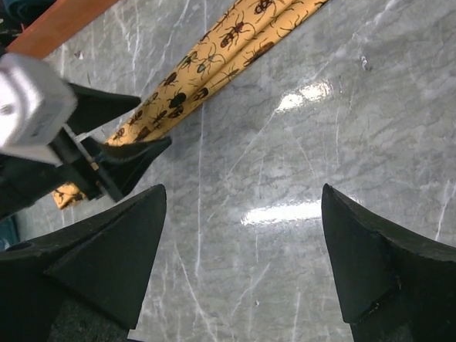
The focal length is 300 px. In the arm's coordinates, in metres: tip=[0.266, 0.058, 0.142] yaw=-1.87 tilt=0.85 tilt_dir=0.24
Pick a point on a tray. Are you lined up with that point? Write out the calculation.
Tray: at (78, 11)
Spot straight below the gripper: (326, 153)
Error right in the image ≈ -0.291 m
Error up in the image ≈ 0.151 m
Image right, in the arm's axes = (cos(yaw), sin(yaw)) = (cos(-1.87), sin(-1.87)) = (-0.295, -0.956)
Image up, in the arm's axes = (-sin(yaw), cos(yaw)) = (0.956, -0.295)
Move = error right × image right + error up × image up = -0.291 × (-0.295, -0.956) + 0.151 × (0.956, -0.295) = (0.230, 0.234) m
Target = tip + move = (0.266, 0.058) + (0.230, 0.234) = (0.496, 0.292) m
Length of the move = √(0.230² + 0.234²) = 0.328 m
Lined up (within 0.02 m)? 0.328 ≥ 0.02, so no
